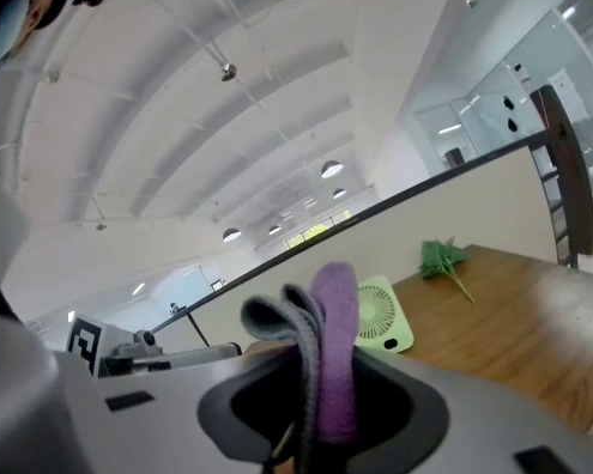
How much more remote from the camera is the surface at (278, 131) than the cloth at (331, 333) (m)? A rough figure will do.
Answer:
Roughly 3.6 m farther from the camera.
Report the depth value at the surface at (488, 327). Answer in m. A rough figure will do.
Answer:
Roughly 0.2 m.
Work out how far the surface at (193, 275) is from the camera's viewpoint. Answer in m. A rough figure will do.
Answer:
Somewhere near 5.7 m.
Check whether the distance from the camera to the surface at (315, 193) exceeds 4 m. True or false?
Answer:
True
